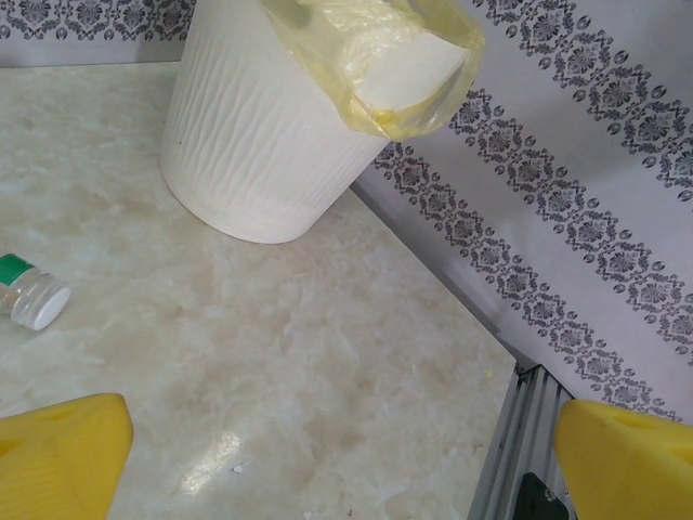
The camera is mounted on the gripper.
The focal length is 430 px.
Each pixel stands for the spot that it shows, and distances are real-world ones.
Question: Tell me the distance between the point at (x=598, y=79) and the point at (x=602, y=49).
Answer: approx. 3.3 centimeters

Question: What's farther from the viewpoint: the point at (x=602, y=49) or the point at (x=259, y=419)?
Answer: the point at (x=602, y=49)

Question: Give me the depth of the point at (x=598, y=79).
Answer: approx. 51.5 centimeters

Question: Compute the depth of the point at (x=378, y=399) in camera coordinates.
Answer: approx. 47.7 centimeters

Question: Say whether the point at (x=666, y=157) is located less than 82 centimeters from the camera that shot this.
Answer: yes

